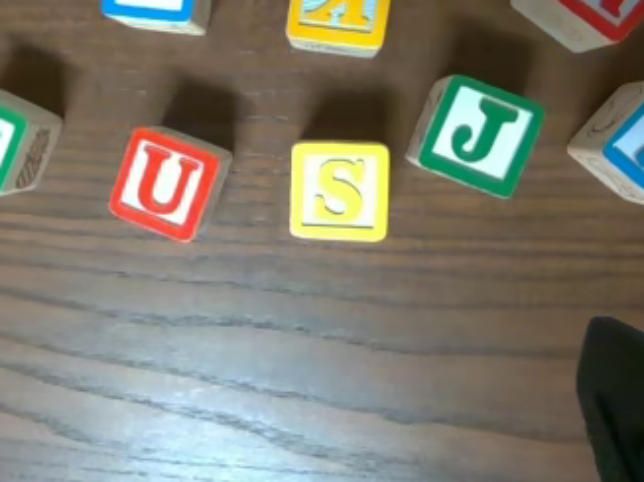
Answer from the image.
### In the wrist camera image, does the green-topped cube located at (473, 140) need to be moved right or left to be at the yellow cube located at (339, 201)?
left

### Is the measured width of the green-topped cube located at (473, 140) below 1 cm? Yes or no?
No

### Does the width of the yellow cube located at (339, 201) fall short of 1 cm? Yes or no?
No

